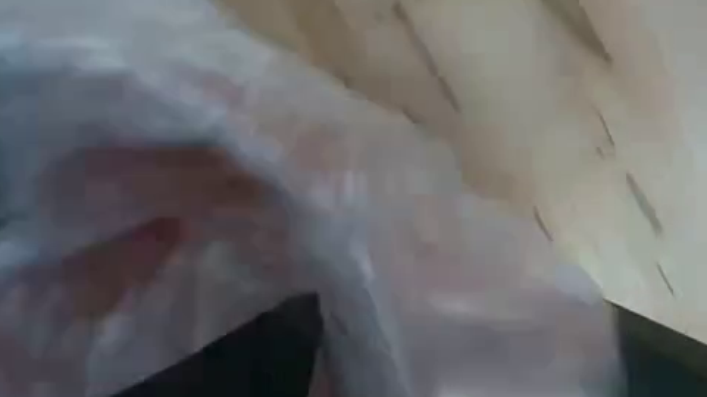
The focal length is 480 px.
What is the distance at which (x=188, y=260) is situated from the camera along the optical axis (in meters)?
0.146

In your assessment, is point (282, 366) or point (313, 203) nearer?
point (282, 366)

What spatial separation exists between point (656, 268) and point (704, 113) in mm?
51

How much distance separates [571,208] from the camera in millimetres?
150

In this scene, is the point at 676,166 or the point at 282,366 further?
the point at 676,166

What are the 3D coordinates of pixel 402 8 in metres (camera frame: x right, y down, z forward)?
(0.015, -0.058, 0.148)

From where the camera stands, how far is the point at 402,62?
15.0 centimetres

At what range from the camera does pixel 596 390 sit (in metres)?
0.085

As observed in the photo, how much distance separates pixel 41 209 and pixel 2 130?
0.98 inches

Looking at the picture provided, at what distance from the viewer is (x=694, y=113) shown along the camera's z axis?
0.140m

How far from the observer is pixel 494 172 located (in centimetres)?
15.2

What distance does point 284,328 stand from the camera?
83 millimetres

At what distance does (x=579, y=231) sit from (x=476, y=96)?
0.056 meters

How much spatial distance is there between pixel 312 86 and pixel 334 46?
14mm

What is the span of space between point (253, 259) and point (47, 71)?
0.258 ft

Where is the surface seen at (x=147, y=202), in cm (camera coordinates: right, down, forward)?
(-6.1, 0.1, 14.8)

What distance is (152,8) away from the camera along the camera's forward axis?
15.0cm

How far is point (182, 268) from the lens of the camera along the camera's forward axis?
0.479 ft

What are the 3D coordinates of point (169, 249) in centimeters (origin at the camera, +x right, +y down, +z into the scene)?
(-5.5, 1.5, 14.7)

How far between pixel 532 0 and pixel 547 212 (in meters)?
0.065
